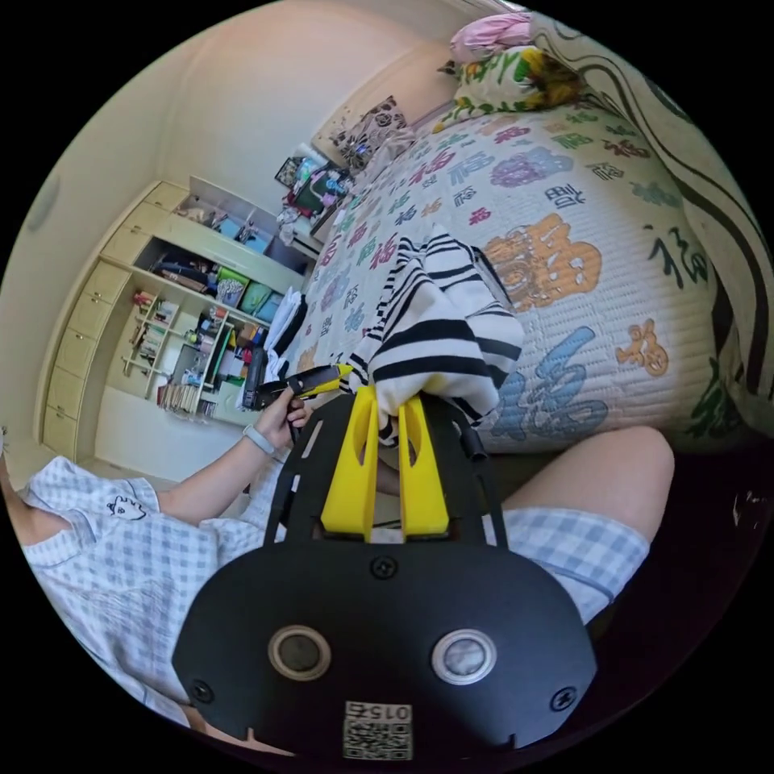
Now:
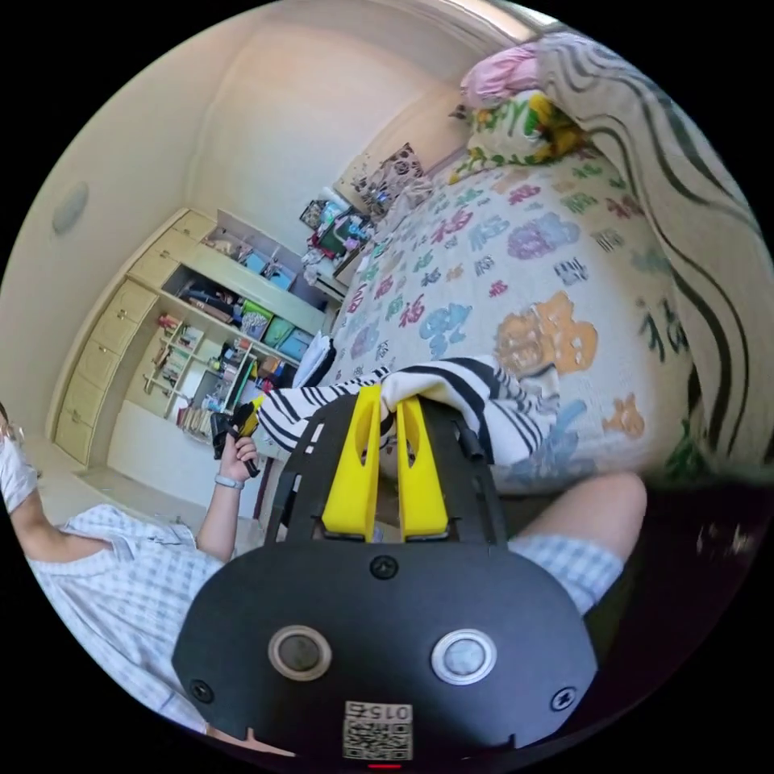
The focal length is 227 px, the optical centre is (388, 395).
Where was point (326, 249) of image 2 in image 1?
[302, 207]
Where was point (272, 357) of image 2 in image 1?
[249, 324]
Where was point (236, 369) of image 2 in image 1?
[213, 340]
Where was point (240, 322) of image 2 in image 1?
[215, 291]
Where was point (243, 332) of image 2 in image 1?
[218, 300]
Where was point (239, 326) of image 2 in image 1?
[214, 295]
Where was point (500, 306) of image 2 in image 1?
[482, 232]
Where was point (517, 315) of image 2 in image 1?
[502, 239]
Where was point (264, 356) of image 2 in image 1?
[242, 324]
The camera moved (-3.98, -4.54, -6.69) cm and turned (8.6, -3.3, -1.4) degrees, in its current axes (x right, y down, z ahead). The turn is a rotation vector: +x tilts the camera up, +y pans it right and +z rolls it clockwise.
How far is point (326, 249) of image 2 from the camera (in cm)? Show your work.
Same point in image 1: (302, 207)
Lens distortion: too large to triangulate
Depth by eye: about 211.0 cm
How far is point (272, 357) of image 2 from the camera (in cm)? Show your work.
Same point in image 1: (249, 324)
Lens distortion: too large to triangulate
Depth by eye: about 263.9 cm
